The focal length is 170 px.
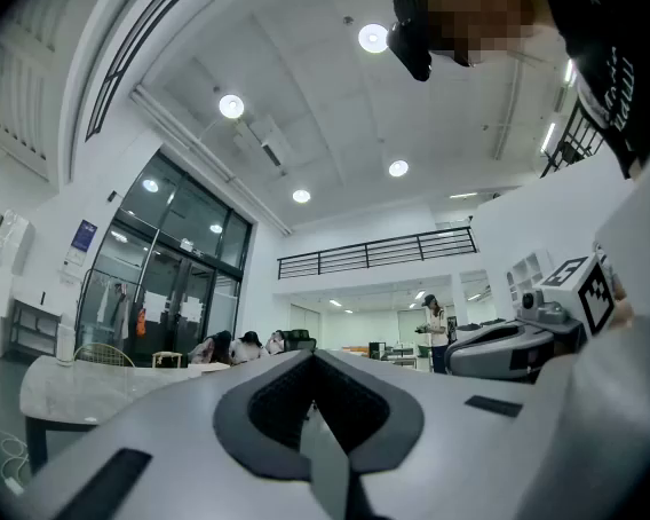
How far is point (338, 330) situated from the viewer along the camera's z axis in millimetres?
7445

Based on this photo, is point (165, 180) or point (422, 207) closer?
point (165, 180)

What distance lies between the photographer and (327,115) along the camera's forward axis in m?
3.480

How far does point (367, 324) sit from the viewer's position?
7.219m

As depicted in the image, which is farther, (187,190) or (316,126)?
(316,126)

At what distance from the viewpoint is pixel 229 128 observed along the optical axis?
3330mm

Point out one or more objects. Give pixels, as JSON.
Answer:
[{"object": "table", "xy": [77, 388]}]

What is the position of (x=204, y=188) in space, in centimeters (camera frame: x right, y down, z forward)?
(-304.1, -186.9, 364.5)

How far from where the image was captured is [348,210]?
555.6 centimetres

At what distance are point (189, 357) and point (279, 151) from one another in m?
4.292

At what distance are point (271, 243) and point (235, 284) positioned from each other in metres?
1.906

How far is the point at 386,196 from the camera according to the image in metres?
5.236

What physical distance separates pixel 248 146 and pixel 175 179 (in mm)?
1866

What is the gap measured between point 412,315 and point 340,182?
634.2 cm

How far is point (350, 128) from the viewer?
12.460 feet

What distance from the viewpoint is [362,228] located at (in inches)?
204.41

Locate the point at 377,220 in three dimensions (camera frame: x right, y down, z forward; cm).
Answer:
(159.0, -120.6, 513.6)

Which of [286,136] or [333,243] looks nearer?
[286,136]
